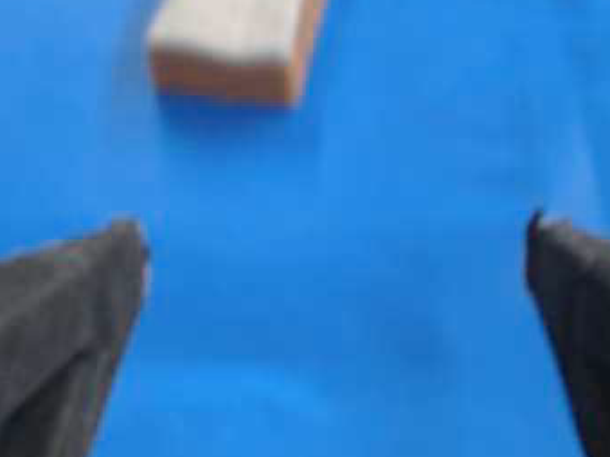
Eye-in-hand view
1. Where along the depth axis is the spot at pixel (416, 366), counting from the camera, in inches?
The depth of the spot at pixel (416, 366) is 14.5 inches.
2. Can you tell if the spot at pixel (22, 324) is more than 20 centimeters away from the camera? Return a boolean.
false
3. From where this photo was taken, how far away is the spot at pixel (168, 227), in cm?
The depth of the spot at pixel (168, 227) is 40.1 centimeters.
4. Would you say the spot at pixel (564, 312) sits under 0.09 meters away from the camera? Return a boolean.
false
